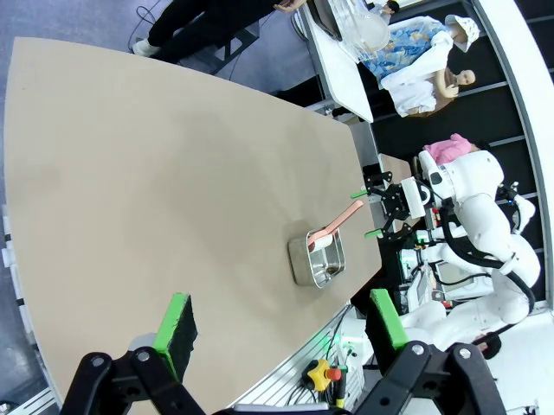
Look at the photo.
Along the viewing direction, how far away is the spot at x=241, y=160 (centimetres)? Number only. 61.4
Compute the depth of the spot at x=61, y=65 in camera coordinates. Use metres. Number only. 0.323
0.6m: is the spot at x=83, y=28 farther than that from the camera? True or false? True
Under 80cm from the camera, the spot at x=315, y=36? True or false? False
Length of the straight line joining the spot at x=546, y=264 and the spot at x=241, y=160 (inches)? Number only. 178.5
